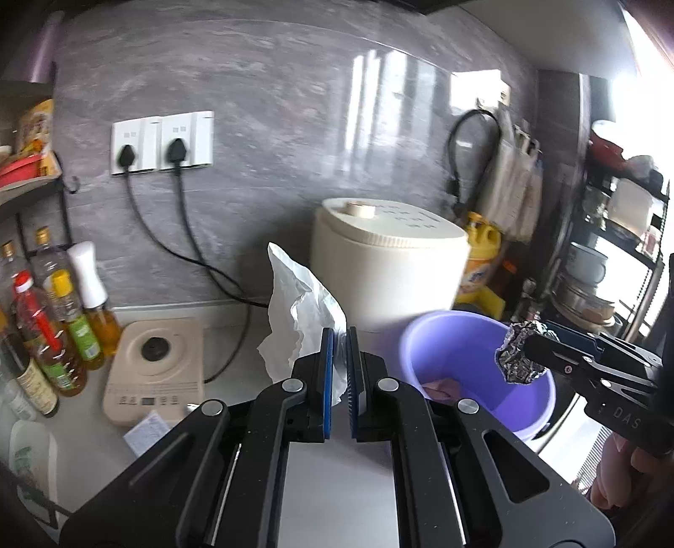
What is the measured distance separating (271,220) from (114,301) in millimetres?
360

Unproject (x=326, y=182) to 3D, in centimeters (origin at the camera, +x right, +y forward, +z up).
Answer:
(-1.8, 43.4, 15.5)

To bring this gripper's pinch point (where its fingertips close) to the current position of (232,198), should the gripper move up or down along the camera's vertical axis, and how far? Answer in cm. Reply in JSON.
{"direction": "up", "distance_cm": 15.2}

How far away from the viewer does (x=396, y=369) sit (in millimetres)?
231

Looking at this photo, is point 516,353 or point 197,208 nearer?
point 516,353

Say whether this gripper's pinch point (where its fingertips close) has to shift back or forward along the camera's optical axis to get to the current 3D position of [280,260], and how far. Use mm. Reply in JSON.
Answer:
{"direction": "forward", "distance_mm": 20}

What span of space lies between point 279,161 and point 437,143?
331 mm

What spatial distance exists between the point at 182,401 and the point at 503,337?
44.4 centimetres

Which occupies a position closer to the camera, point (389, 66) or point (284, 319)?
point (284, 319)

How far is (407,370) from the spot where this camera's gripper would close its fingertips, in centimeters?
12.0

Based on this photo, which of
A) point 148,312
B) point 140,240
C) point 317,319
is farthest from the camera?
point 148,312

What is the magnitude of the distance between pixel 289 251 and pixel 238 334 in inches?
7.29

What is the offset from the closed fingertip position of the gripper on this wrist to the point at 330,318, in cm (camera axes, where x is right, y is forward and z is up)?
(-0.3, 0.2, 1.0)

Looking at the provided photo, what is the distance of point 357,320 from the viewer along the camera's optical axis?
0.994 ft

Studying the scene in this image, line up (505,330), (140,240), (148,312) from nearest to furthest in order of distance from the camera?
(505,330) → (140,240) → (148,312)

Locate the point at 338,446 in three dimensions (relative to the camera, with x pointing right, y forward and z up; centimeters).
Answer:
(0.2, 28.6, -23.3)

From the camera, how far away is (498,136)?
0.492 m

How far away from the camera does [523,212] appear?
551mm

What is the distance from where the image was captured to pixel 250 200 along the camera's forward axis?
1.311ft

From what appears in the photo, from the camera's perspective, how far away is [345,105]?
1.236ft

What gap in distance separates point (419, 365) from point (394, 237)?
17.8 cm

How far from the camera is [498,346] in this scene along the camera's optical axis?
0.952ft

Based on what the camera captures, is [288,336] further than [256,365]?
No

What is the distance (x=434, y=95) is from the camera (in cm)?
41.5

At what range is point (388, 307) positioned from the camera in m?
0.291

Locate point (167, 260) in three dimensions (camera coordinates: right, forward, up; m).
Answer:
(-0.298, 0.385, 0.018)

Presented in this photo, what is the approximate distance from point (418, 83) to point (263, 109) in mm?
304
